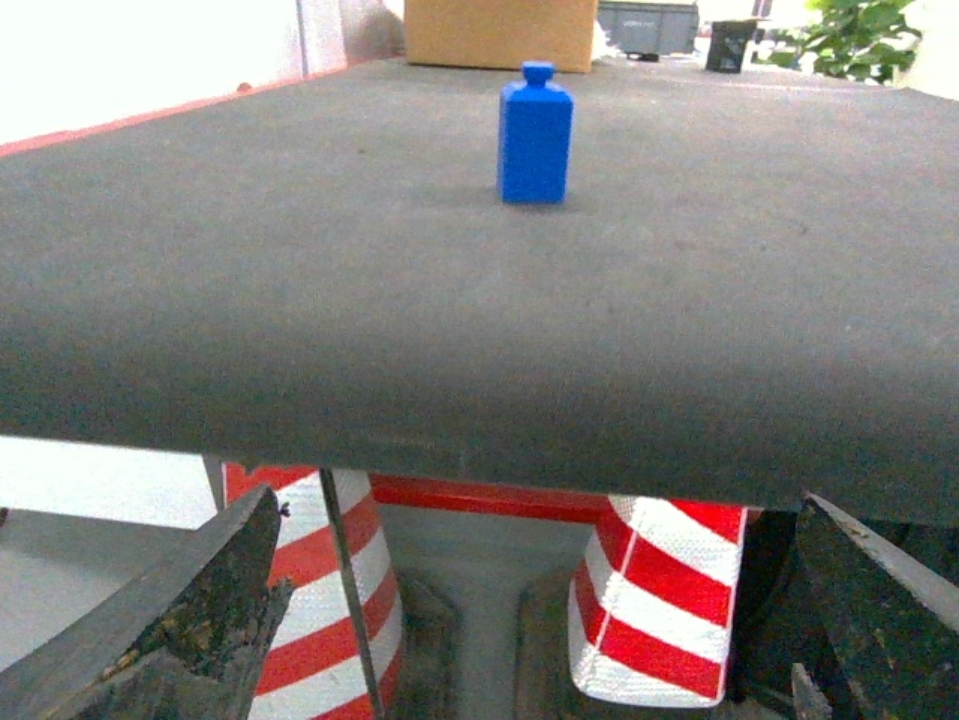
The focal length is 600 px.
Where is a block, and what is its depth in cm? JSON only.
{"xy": [534, 104], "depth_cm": 40.3}
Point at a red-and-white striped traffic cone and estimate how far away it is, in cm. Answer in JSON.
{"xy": [654, 584], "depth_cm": 76.1}
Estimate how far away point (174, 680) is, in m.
0.07
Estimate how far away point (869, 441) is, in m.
0.26
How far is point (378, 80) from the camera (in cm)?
112.9
